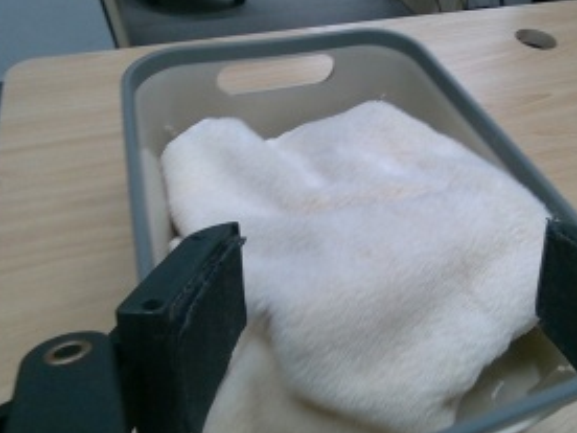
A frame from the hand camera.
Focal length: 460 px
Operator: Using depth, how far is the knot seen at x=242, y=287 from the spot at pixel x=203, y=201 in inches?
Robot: No knot in view.
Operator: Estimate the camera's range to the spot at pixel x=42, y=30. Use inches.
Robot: 53.3 inches.
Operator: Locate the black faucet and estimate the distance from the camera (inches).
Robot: Can't see any black faucet.
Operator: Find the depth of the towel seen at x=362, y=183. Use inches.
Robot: 9.2 inches.
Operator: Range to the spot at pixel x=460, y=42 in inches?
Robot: 19.4 inches.
